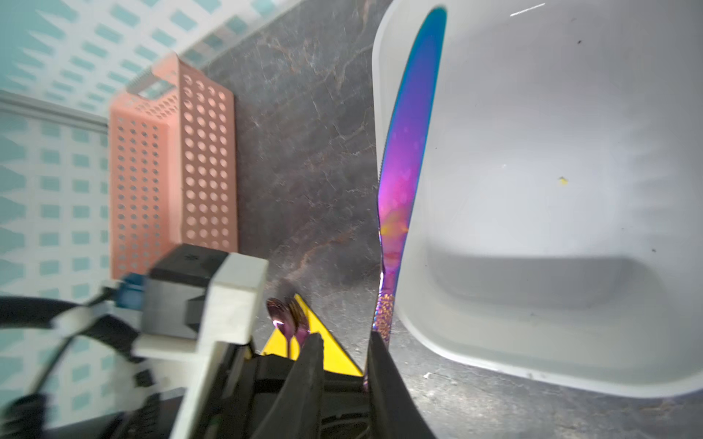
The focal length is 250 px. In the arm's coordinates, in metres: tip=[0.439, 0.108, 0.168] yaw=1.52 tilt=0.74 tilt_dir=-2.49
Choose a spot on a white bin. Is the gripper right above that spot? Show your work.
White bin: at (418, 334)
Going straight down, the gripper lands at: (424, 280)
Offset right in the image ~ 0.008 m (measured in the arm's xy plane; from this camera angle, the point appears left of the landing spot)
Offset up in the image ~ -0.023 m
Image right, in the arm's axes = (cos(yaw), sin(yaw)) = (cos(1.52), sin(1.52)) = (0.051, 0.999)
Image up, in the arm's axes = (-sin(yaw), cos(yaw)) = (-0.999, 0.051)
Move = offset right * image right + offset up * image up = 0.008 * (0.051, 0.999) + (-0.023) * (-0.999, 0.051) = (0.023, 0.007) m
New position = tip + move = (0.439, 0.108) + (0.023, 0.007) = (0.462, 0.115) m
Distance to move = sqrt(0.023**2 + 0.007**2) = 0.024 m
Lined up (within 0.02 m)? 0.024 >= 0.02, so no
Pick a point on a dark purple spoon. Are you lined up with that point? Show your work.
Dark purple spoon: at (279, 315)
Going straight down, the gripper lands at: (424, 280)
Offset right in the image ~ -0.166 m
Offset up in the image ~ -0.052 m
Image right, in the arm's axes = (cos(yaw), sin(yaw)) = (cos(1.52), sin(1.52)) = (0.051, 0.999)
Image up, in the arm's axes = (-sin(yaw), cos(yaw)) = (-0.999, 0.051)
Move = offset right * image right + offset up * image up = -0.166 * (0.051, 0.999) + (-0.052) * (-0.999, 0.051) = (0.043, -0.168) m
New position = tip + move = (0.439, 0.108) + (0.043, -0.168) = (0.482, -0.060) m
Distance to move = sqrt(0.043**2 + (-0.168)**2) = 0.173 m
Lined up (within 0.02 m)? 0.173 >= 0.02, so no
